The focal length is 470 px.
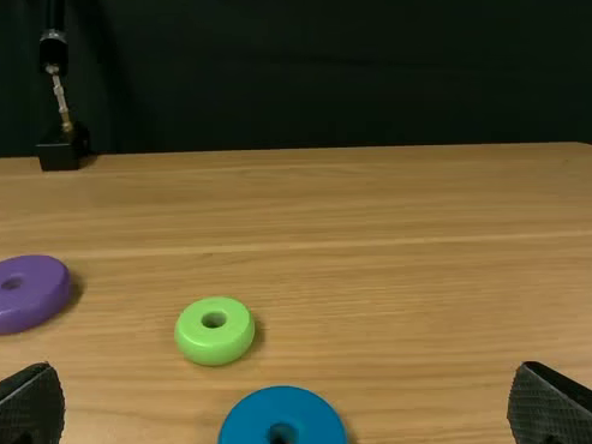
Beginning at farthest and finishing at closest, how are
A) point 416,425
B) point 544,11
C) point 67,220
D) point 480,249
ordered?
point 544,11 > point 67,220 > point 480,249 > point 416,425

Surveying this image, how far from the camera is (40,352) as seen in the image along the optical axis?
0.31 meters

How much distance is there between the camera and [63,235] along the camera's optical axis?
43.6 cm

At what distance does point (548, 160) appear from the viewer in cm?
59.3

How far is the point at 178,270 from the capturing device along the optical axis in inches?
15.39

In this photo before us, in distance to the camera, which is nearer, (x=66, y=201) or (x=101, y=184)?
(x=66, y=201)

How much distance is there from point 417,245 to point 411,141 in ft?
1.07

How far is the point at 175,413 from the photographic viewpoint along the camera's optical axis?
0.27 metres

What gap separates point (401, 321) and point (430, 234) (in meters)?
0.13

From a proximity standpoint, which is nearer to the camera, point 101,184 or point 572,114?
point 101,184

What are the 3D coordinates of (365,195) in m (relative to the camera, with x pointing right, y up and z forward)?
(0.076, 0.029, 0.511)

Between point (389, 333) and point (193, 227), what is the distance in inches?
8.55

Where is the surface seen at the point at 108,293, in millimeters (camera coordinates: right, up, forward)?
(-149, -57, 365)

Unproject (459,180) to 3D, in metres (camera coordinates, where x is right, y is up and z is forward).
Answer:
(0.188, 0.048, 0.541)

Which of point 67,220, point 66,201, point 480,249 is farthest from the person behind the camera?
point 66,201

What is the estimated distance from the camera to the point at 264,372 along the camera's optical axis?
0.980 ft

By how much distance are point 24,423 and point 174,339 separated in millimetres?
249

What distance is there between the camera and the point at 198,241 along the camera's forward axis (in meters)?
0.43

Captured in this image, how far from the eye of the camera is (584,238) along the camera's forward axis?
0.44 m

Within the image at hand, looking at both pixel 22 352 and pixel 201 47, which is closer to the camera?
pixel 22 352

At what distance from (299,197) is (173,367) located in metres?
0.25

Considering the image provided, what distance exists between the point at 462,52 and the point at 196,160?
39.6 centimetres

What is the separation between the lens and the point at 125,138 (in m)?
0.70
